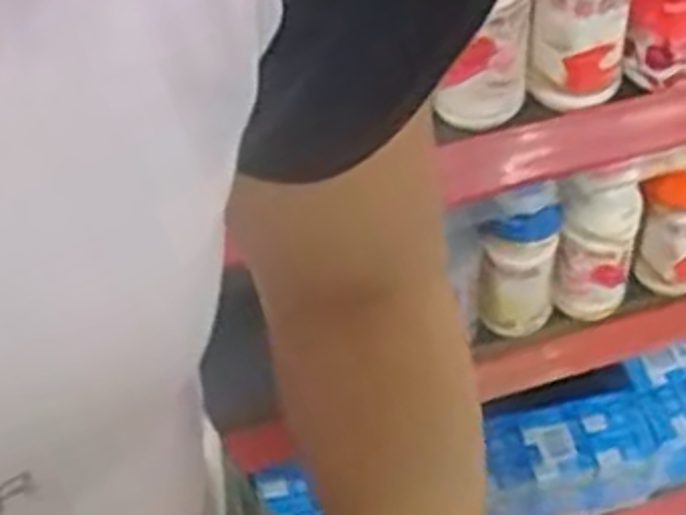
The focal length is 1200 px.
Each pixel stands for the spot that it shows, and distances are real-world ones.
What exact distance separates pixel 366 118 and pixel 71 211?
0.429 ft

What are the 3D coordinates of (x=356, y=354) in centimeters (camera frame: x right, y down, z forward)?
(0.5, 3.5, 44.2)

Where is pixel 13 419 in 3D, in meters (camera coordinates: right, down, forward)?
(-0.070, 0.034, 0.266)

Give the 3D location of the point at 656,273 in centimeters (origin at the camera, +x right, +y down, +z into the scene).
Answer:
(27.9, 1.4, 105.0)

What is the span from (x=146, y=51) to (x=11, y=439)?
0.088 metres

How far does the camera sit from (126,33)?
0.248 meters

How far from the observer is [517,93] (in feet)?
2.666

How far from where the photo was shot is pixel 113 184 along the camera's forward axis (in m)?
0.259

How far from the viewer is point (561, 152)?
913 millimetres

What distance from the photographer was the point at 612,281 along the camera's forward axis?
102.9 cm

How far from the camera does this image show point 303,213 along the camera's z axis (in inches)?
16.92

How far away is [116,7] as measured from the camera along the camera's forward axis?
0.801 feet

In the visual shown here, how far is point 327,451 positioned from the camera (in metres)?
0.466

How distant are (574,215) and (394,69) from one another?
62.8 cm

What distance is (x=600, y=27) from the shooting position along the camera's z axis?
0.770 meters
